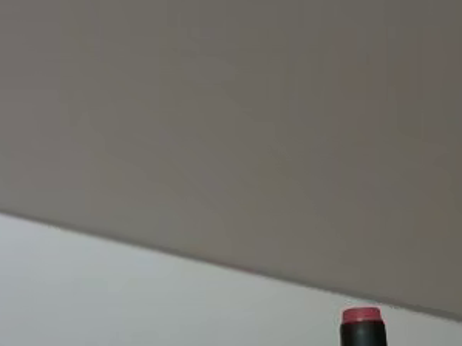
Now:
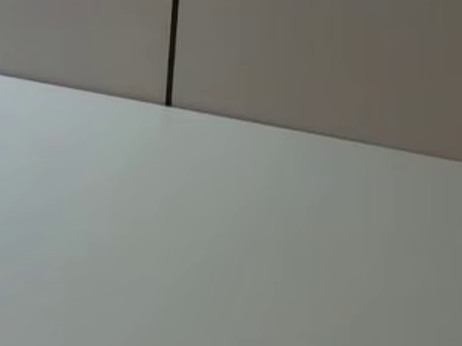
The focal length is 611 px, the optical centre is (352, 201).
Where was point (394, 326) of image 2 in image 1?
out of view
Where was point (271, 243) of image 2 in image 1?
out of view
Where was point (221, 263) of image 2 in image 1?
out of view
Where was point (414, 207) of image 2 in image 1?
out of view
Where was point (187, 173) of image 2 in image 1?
out of view
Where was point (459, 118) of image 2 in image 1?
out of view
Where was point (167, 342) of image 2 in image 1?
out of view
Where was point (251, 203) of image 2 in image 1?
out of view
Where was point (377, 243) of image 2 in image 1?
out of view
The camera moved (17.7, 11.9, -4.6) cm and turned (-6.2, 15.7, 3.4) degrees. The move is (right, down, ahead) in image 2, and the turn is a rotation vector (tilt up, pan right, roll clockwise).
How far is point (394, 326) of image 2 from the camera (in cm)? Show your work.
In image 1: out of view, so can't triangulate
Depth by eye ≈ 36.3 cm
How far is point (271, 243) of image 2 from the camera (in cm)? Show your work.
In image 1: out of view, so can't triangulate
Depth by eye ≈ 38.6 cm
